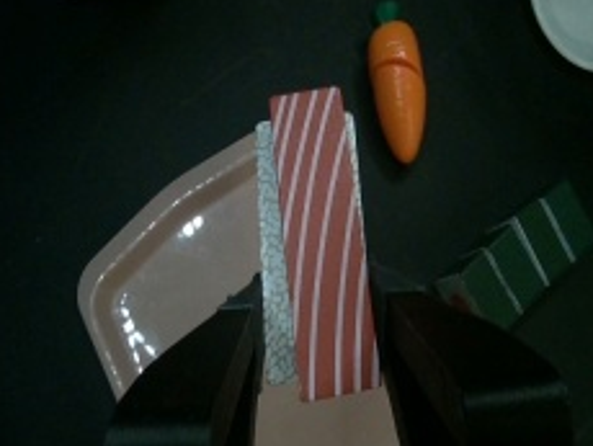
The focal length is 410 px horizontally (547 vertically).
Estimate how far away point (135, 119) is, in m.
0.294
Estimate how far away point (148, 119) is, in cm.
29.5
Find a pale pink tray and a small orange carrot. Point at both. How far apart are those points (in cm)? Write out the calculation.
Pale pink tray: at (155, 279), depth ≈ 27.2 cm
Small orange carrot: at (395, 88), depth ≈ 27.6 cm
Offset across the image ≈ 18.9 cm
Depth offset = 27.6 - 27.2 = 0.4 cm
Distance = √(offset across the image² + depth offset²) = √(18.9² + 0.4²) = 18.9 cm
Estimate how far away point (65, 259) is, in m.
0.276
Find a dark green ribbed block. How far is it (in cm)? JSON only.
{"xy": [519, 259], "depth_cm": 25.4}
